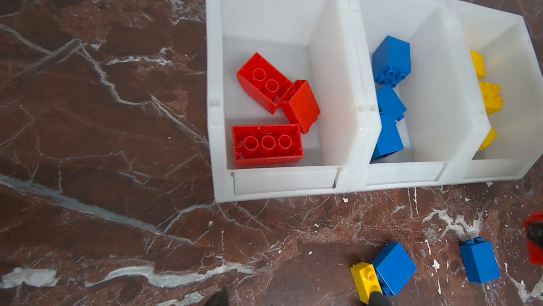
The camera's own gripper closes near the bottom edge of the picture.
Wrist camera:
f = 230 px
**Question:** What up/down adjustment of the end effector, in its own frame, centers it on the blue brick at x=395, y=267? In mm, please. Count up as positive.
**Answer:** -98

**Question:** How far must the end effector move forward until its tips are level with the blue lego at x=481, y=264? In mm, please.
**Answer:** 129

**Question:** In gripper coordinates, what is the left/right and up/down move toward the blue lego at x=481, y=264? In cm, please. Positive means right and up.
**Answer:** 20.8, -11.9

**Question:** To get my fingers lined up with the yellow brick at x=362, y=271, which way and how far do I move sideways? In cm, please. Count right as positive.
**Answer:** 6.2

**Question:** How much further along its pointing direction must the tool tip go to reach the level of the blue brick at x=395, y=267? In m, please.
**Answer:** 0.106

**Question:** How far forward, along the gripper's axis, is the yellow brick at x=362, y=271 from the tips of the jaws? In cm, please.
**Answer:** 9.5

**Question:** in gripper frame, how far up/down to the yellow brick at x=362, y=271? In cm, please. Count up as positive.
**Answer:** -9.1

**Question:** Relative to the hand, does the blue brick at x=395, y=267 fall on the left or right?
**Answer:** right

